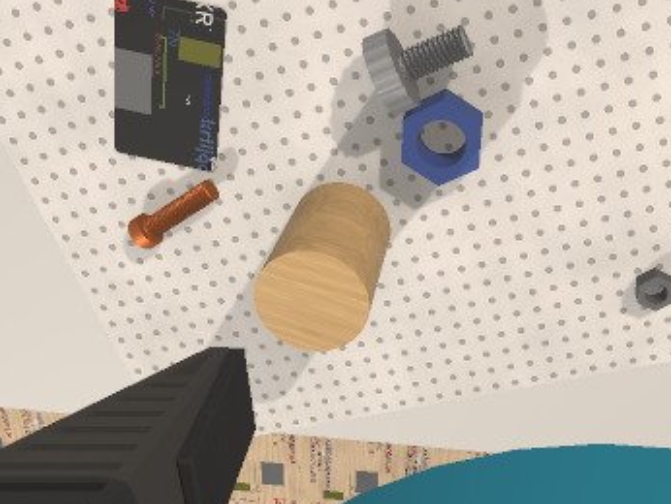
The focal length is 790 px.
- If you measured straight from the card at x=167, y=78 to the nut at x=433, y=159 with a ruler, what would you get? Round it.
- 14 cm
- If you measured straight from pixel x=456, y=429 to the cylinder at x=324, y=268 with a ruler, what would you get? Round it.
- 18 cm
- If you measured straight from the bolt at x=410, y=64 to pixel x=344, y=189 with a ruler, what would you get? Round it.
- 8 cm
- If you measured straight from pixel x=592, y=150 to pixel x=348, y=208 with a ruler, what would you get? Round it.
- 13 cm
